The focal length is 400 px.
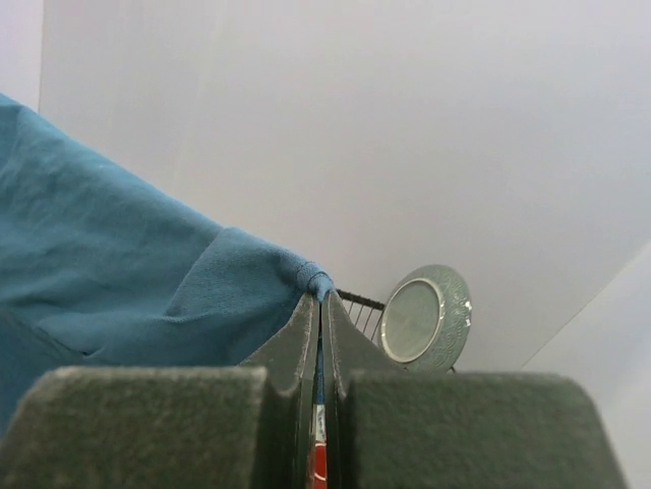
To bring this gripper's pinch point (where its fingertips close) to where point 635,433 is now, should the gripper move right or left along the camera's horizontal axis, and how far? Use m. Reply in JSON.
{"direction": "right", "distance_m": 0.352}

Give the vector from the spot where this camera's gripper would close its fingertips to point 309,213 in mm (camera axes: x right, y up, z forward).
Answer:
(-31, 91, 656)

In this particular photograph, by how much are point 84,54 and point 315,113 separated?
1.726 feet

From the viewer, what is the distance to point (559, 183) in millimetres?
642

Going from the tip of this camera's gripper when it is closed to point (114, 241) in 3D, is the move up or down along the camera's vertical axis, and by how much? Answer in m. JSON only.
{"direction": "up", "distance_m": 0.022}

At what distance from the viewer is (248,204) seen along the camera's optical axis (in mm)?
843

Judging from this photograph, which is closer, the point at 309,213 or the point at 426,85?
the point at 426,85

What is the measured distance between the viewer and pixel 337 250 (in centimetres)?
81.4

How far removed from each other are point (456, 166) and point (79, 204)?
24.31 inches

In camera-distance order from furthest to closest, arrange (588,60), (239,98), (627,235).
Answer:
(239,98) → (627,235) → (588,60)

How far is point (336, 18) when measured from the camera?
2.161 ft

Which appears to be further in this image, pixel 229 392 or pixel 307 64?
pixel 307 64

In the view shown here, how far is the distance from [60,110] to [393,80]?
0.763 m

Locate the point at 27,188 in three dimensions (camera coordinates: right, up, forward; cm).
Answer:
(-14.2, 2.9, 18.8)

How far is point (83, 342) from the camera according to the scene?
0.163 m

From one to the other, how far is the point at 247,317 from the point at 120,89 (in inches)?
34.62

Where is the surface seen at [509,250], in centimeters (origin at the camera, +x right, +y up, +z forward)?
(32.4, -0.2, 70.5)

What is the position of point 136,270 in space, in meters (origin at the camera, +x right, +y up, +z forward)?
(-0.079, -0.009, 0.166)

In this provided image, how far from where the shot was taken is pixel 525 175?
2.147ft

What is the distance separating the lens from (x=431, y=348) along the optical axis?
1.998ft

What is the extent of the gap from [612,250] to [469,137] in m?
0.299

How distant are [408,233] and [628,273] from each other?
1.154 feet

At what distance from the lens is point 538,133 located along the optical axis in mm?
626

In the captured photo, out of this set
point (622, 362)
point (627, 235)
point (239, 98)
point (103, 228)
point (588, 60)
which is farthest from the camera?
point (239, 98)

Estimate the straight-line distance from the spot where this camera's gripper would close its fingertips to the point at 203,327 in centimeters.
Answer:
4.6

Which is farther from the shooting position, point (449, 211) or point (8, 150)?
point (449, 211)

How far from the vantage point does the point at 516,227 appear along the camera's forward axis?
0.688 metres
